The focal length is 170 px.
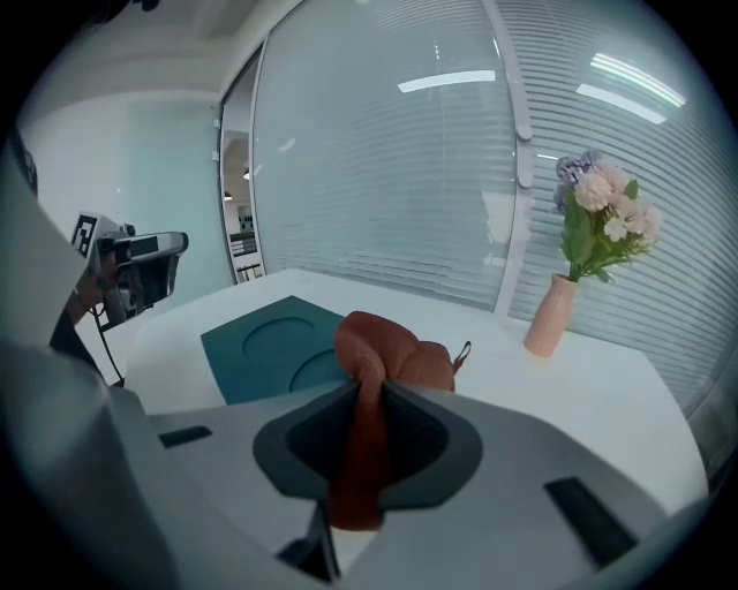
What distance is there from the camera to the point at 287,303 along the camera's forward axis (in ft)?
0.816

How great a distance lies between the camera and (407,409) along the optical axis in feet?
0.258

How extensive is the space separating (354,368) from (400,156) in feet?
1.497

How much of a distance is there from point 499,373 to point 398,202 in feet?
1.344

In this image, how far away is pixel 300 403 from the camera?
0.228 feet

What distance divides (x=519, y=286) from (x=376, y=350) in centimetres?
36.4

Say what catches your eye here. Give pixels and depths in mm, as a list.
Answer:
- rust-red cloth (381, 358): 113 mm

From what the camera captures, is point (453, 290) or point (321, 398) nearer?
point (321, 398)

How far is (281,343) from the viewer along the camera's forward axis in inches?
6.56

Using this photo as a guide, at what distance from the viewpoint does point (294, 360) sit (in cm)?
14.7

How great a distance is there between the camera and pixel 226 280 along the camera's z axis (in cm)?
145.0

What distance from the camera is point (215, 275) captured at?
1.335m

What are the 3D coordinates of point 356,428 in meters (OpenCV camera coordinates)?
(-0.010, 0.086, 0.094)

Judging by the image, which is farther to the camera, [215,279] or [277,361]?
[215,279]

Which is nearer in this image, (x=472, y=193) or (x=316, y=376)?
(x=316, y=376)

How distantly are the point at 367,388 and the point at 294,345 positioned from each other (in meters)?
0.100

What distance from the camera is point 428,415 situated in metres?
0.065

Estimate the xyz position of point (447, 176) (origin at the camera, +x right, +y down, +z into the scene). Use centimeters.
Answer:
(16.4, -25.0, 31.7)
